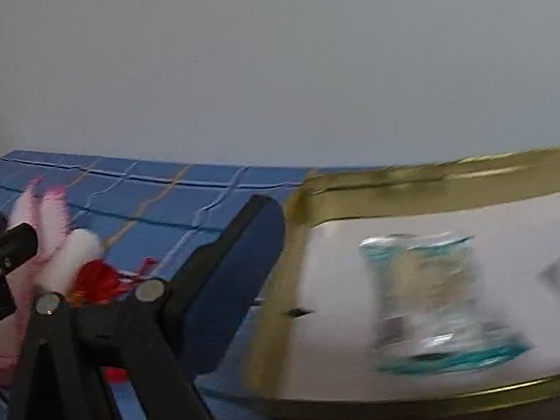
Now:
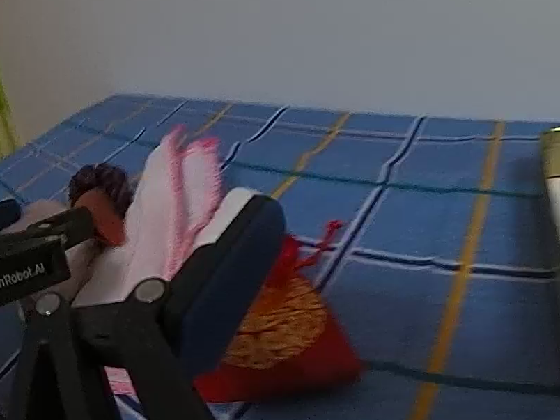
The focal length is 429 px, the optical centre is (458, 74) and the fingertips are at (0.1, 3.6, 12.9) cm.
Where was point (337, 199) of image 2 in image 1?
[158, 240]
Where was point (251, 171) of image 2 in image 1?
[101, 217]
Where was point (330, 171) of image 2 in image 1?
[160, 217]
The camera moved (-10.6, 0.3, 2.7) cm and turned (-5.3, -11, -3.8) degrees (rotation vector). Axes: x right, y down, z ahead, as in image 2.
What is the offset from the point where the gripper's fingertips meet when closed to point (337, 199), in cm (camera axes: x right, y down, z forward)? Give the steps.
In image 1: (158, 240)
Lens distortion: too large to triangulate
Estimated depth ≈ 29.3 cm
Right of the camera ≈ -8.7 cm
Down from the camera ≈ 9.0 cm
Offset = (right, down, depth) − fingertips = (-8.7, 9.0, 29.3) − (0.1, 3.6, 12.9) = (-8.8, 5.4, 16.4) cm
Is that point where the fingertips would close? no
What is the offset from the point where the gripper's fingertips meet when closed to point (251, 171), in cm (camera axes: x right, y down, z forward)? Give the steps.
In image 1: (101, 217)
Lens distortion: too large to triangulate
Estimated depth ≈ 32.6 cm
Right of the camera ≈ -17.5 cm
Down from the camera ≈ 8.2 cm
Offset = (right, down, depth) − fingertips = (-17.5, 8.2, 32.6) − (0.1, 3.6, 12.9) = (-17.6, 4.6, 19.7) cm
Is that point where the fingertips would close? no
